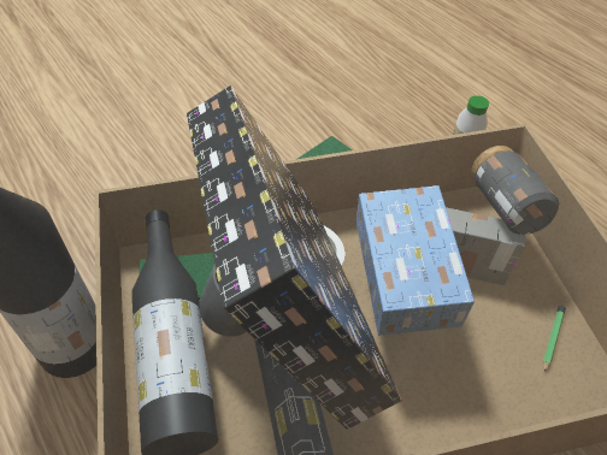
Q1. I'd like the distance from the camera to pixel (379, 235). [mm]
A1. 658

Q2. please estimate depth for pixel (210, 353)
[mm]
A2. 723

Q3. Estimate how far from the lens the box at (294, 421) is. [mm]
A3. 616

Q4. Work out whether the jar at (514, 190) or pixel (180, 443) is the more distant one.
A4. jar at (514, 190)

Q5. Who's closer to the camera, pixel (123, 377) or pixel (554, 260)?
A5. pixel (123, 377)

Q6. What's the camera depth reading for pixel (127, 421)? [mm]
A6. 664

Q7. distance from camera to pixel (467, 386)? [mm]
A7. 705

